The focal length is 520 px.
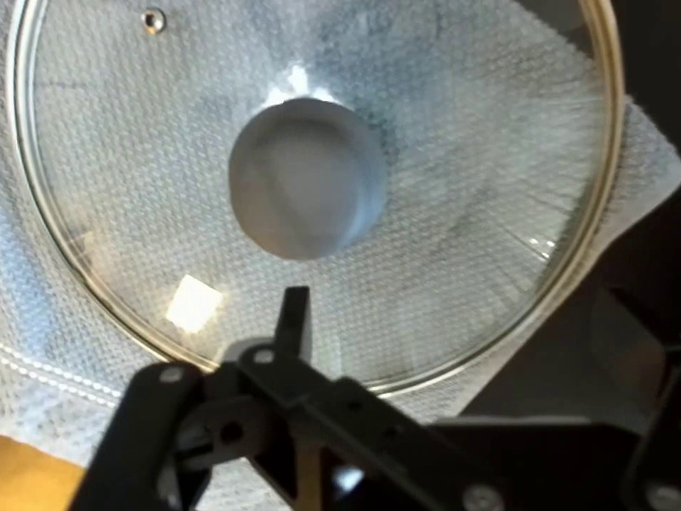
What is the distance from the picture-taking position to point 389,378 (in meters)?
0.284

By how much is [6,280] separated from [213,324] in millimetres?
107

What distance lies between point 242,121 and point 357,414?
0.174 metres

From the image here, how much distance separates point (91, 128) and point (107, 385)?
144 millimetres

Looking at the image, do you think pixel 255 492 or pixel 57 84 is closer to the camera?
pixel 57 84

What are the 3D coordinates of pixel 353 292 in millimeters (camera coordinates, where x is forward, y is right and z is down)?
(264, 7, 19)

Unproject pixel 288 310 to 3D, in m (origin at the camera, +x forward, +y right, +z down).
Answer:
(0.139, -0.014, 0.015)

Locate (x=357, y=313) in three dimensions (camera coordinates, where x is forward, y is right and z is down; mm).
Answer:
(269, 9, 30)

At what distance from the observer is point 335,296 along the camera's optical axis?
10.44 inches

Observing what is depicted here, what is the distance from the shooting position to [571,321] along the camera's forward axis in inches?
10.45

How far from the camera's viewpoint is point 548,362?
278 millimetres

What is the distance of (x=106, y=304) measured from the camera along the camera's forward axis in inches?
10.79

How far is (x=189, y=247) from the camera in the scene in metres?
0.259

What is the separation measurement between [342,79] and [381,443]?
17.5cm

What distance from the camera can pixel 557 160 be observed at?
231 mm

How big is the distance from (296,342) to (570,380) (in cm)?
21.6

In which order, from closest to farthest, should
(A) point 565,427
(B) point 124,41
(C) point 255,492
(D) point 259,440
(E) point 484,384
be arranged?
1. (A) point 565,427
2. (D) point 259,440
3. (B) point 124,41
4. (E) point 484,384
5. (C) point 255,492

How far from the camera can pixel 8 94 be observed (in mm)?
230

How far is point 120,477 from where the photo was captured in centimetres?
8.1

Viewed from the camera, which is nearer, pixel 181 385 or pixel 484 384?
pixel 181 385

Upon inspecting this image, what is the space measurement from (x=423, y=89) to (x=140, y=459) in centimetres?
18.5

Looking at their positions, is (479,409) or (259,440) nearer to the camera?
(259,440)

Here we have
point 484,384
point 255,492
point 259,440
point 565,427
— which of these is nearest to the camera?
point 565,427
